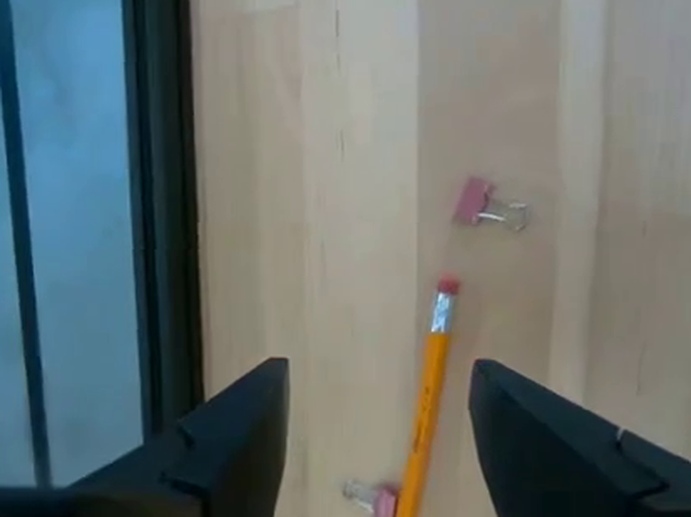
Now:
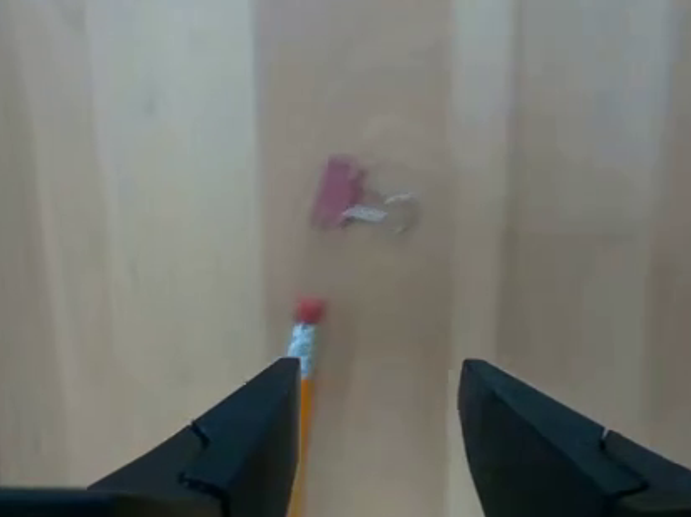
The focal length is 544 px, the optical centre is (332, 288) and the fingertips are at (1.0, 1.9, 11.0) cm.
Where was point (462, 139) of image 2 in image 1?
[566, 162]
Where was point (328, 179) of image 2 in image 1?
[467, 191]
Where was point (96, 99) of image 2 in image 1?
[305, 139]
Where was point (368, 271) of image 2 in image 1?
[494, 258]
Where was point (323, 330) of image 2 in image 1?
[460, 299]
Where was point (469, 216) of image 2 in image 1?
[570, 218]
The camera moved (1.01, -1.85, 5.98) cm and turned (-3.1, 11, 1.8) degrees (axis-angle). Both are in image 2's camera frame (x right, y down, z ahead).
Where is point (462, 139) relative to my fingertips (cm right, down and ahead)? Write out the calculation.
Match in image 1: (566, 162)
Lens distortion: small, but there's too little parallax to triangulate reliably
Depth ≈ 12.9 cm
Right of the camera = (x - centre x) × depth / focal length = (462 - 332) × 12.9 / 544 = 3.1 cm
Down from the camera = (y - centre y) × depth / focal length = (139 - 288) × 12.9 / 544 = -3.5 cm
Offset = (right, down, depth) - fingertips = (3.1, -3.5, 12.9) - (1.0, 1.9, 11.0) = (2.1, -5.4, 1.9) cm
Between the fingers? no
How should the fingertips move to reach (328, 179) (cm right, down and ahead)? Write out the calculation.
Match in image 1: (467, 191)
Lens distortion: small
Without the rotation = (467, 191) rotated by (3.1, -11, -1.8) degrees = (357, 161)
Disparity in x = 357 - 328 = 29 px
Pixels from centre = 357 - 332 = 25 px
Depth = (focal length × move right - pixels from centre × move ahead) / disparity = (544 × 1.01 - 25 × 5.98) / 29 = (549.44 - 149.5) / 29 = 399.94 / 29 = 13.8 cm
Right of the camera = (x - centre x) × depth / focal length = (328 - 332) × 13.8 / 544 = -0.1 cm
Down from the camera = (y - centre y) × depth / focal length = (179 - 288) × 13.8 / 544 = -2.8 cm
Offset = (right, down, depth) - fingertips = (-0.1, -2.8, 13.8) - (1.0, 1.9, 11.0) = (-1.1, -4.7, 2.8) cm
Between the fingers? no
